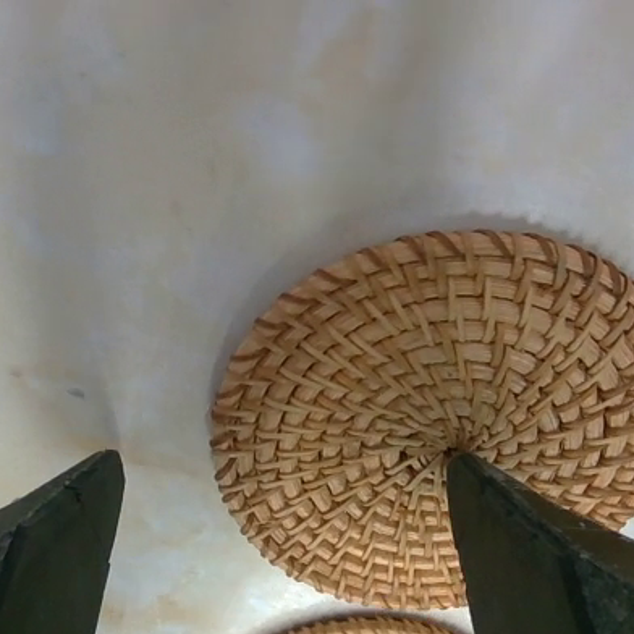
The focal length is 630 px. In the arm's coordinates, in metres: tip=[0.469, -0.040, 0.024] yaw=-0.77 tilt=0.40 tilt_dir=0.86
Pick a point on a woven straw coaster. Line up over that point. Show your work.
Woven straw coaster: pixel (510, 348)
Going straight down, the gripper lands at: (284, 464)
Offset right in the picture ≈ 0.049 m
Offset up in the picture ≈ 0.030 m
Picture right, in the arm's axes = (cos(yaw), sin(yaw)) = (cos(-0.77), sin(-0.77)) = (0.718, -0.696)
Picture up, in the arm's axes = (-sin(yaw), cos(yaw)) = (0.696, 0.718)
Move = offset right * picture right + offset up * picture up = 0.049 * (0.718, -0.696) + 0.030 * (0.696, 0.718) = (0.056, -0.013) m
Target = tip + move = (0.469, -0.040) + (0.056, -0.013) = (0.525, -0.053) m
Length of the move = sqrt(0.056^2 + (-0.013)^2) = 0.057 m
Lined up to begin with (within 0.02 m)? 0.057 >= 0.02, so no
